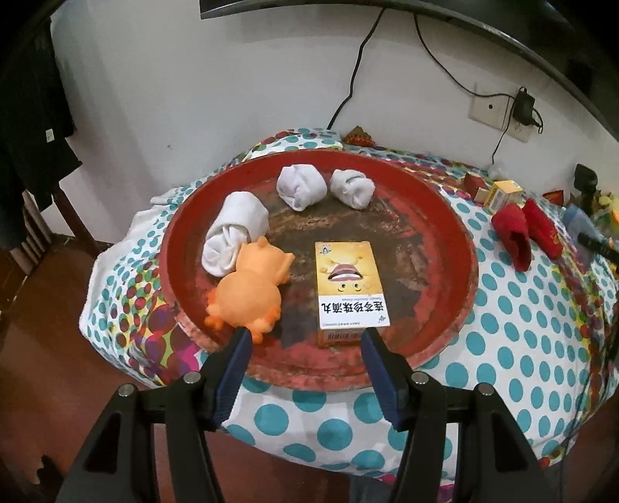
camera range to the round red tray @ x=444, y=216 = 246 millimetres
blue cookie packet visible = no
point x=183, y=360 depth estimate = 168 millimetres
Euclidean distance point x=268, y=300 to point x=270, y=340 = 39 millimetres
